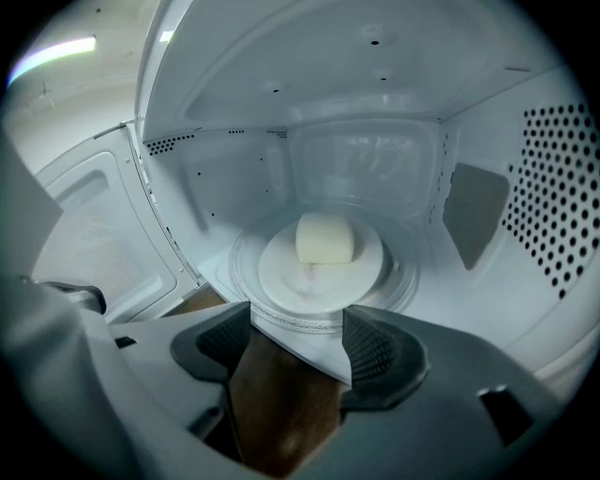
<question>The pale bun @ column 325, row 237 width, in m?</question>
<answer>0.058 m</answer>
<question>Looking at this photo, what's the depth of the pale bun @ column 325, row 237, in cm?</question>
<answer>13.8 cm</answer>
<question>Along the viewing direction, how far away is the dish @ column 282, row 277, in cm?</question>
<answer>14.7 cm</answer>
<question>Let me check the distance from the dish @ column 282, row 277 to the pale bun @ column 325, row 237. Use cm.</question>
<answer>6.1 cm</answer>
